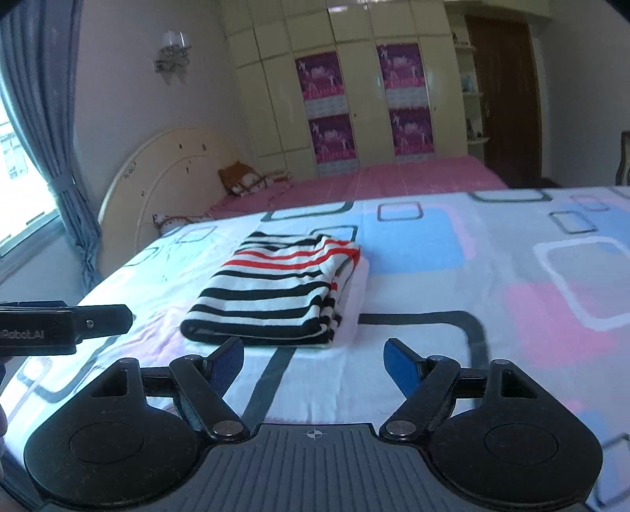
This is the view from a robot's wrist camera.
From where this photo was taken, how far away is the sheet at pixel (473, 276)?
About 0.39 metres
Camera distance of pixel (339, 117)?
About 2.39 metres
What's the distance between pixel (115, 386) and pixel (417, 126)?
About 2.81 metres
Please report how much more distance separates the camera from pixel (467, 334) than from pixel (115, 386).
About 0.23 metres
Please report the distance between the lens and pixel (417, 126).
About 2.33 metres
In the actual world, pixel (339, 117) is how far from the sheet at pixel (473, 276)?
About 2.45 metres
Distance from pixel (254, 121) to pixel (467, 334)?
About 2.76 metres
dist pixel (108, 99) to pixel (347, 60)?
About 1.97 metres
